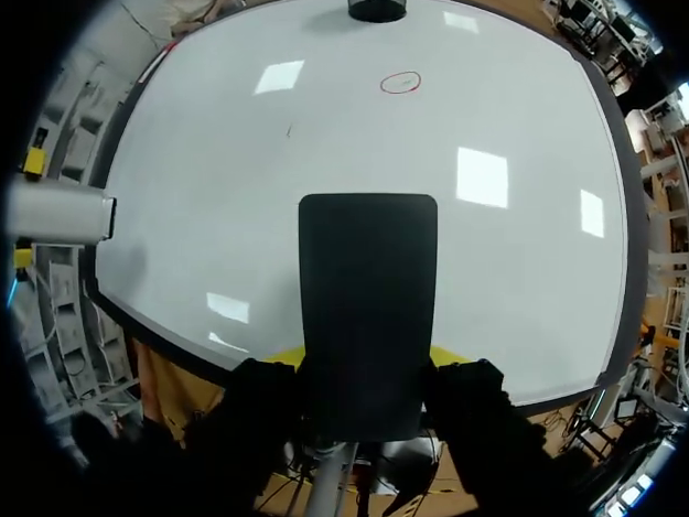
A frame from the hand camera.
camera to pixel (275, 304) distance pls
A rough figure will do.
20 centimetres
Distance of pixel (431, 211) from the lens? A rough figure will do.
8 centimetres
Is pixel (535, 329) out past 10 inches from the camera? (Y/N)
N
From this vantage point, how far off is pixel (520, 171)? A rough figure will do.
16 centimetres
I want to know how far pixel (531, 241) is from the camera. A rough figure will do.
16 centimetres
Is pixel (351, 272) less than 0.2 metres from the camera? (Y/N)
Y
